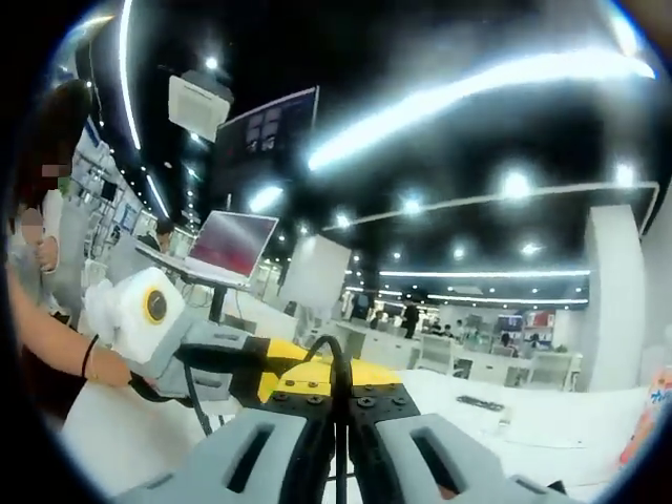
Who's farther from the camera here, point 461,239 or point 462,171? Tell me briefly.

That's point 461,239.

How far does point 228,311 lie from the point of view of this shot? No need to be exact. Tell me briefly.

I'd say 6 ft.

If I'm looking through this camera, how far away is point 495,249? No need to be exact. Tell me briefly.

Roughly 12 ft from the viewpoint.

How much distance separates the camera from point 379,140? No need to be exact. Tell me briefly.

Point 379,140 sits about 8 ft away.

How far is point 462,171 away from point 379,140? No need to be exact. Tell me briefly.

It's about 4 ft.

Now find how far point 461,239 is from point 310,399. No need to be exact. Tell me briefly.

Approximately 14 ft.

